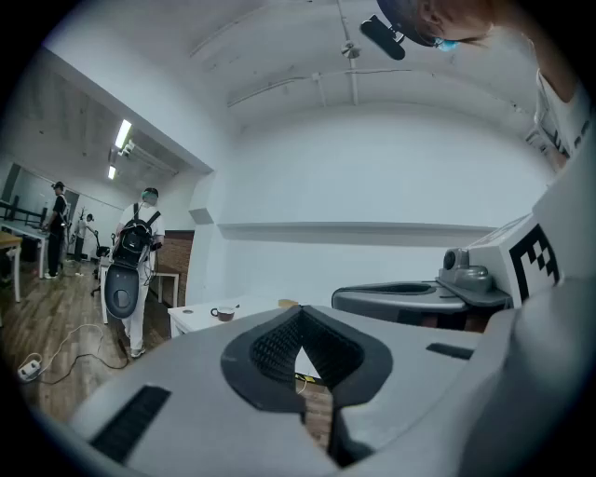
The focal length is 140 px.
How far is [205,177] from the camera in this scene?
159.0 centimetres

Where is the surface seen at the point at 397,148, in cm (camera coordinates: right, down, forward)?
(94.2, -84.3, 105.1)

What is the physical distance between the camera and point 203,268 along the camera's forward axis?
1431 millimetres

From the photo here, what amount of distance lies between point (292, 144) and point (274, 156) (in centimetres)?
25.1

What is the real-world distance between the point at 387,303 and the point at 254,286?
1.473 m

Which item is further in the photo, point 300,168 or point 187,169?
point 187,169

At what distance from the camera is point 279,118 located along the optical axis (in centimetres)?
167.7

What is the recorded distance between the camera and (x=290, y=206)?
4.149 feet

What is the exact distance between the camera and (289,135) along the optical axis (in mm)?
1512

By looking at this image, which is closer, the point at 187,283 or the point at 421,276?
the point at 421,276

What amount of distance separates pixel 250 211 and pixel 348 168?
1043 mm

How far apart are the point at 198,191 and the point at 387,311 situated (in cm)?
210.7

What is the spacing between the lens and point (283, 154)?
145.6 centimetres

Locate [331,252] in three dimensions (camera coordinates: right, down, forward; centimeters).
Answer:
(29.3, 14.4, 120.8)

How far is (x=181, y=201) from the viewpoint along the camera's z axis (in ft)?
6.980

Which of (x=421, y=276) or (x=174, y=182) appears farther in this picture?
(x=174, y=182)

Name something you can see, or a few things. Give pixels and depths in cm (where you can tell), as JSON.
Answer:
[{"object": "backpack", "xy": [140, 252]}, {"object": "table", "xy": [196, 318], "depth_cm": 64.9}, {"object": "cup", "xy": [222, 314], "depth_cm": 68.6}]

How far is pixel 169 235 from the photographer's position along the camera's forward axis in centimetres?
226.4
